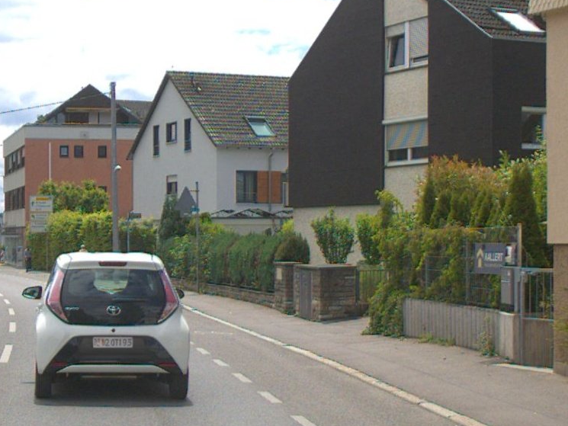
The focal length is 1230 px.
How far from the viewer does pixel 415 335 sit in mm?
20119

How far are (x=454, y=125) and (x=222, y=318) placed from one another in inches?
454

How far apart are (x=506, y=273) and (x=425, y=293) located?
3433 mm

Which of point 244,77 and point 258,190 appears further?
point 244,77

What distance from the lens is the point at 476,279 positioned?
18124mm

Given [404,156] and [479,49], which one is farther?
[404,156]

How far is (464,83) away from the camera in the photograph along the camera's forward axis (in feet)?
118

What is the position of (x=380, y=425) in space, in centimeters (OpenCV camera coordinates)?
(86, 182, 1121)

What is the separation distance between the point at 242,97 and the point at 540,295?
5381 centimetres

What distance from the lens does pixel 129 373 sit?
39.0 ft

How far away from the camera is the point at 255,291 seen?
33706 mm

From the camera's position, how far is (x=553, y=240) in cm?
1460

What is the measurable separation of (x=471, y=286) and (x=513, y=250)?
1.97 metres

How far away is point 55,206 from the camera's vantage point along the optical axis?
77.3 m

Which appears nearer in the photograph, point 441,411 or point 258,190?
point 441,411

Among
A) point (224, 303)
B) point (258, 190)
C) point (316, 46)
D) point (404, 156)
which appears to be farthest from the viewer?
point (258, 190)

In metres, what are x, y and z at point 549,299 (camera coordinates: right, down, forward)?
(3.40, 1.07, 16.37)

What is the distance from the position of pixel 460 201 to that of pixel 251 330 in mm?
6065

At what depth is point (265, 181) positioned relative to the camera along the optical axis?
217ft

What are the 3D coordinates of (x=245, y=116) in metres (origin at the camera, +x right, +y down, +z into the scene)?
(-2.14, -4.98, 67.38)

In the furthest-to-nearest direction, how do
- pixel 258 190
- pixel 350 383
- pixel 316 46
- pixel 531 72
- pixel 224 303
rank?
pixel 258 190 → pixel 316 46 → pixel 531 72 → pixel 224 303 → pixel 350 383

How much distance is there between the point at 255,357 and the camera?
1784 centimetres

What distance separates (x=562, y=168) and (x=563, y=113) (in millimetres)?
592
